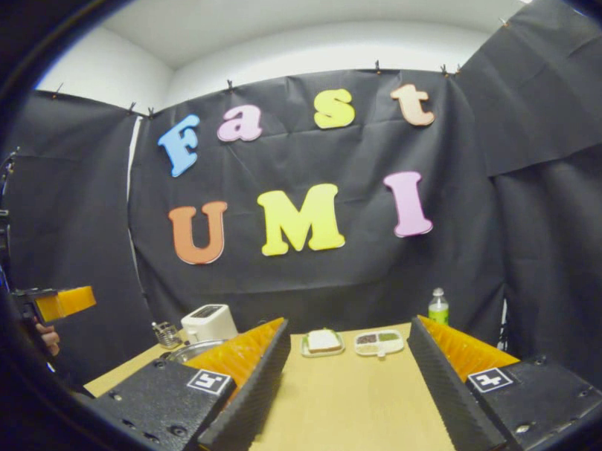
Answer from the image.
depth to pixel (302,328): 38in
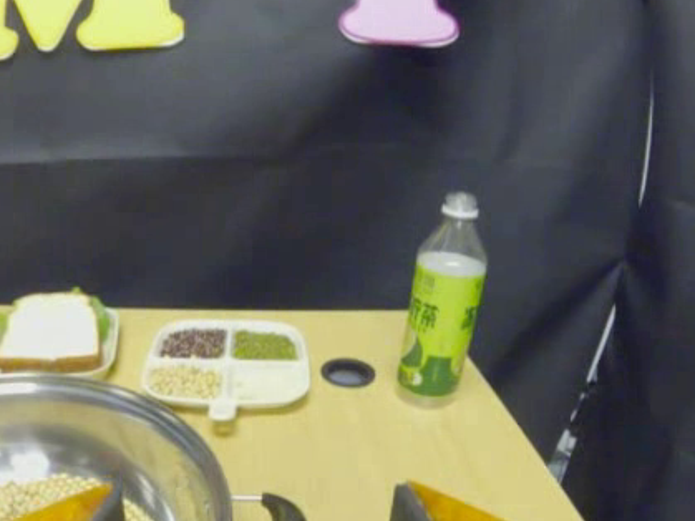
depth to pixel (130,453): 12in
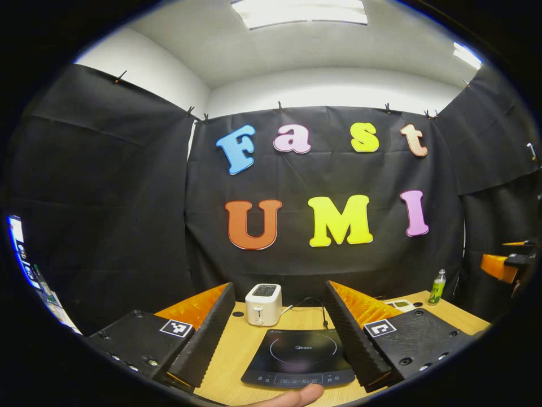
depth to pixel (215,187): 40in
